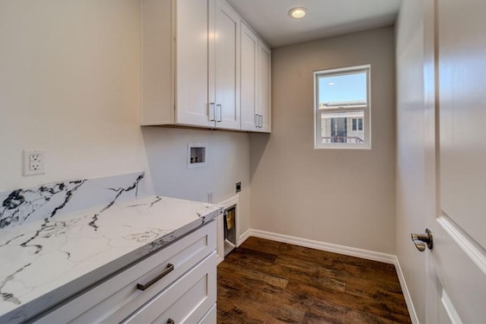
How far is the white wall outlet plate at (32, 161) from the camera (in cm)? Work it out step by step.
Opposite edges: (32, 150), (32, 175)
Physical size ≈ 11.6 cm
Apparent size = 175 − 150 = 25 px
Focal length ≈ 210 px
Depth = focal length × physical size / apparent size = 210 × 11.6 / 25 = 97.4 cm
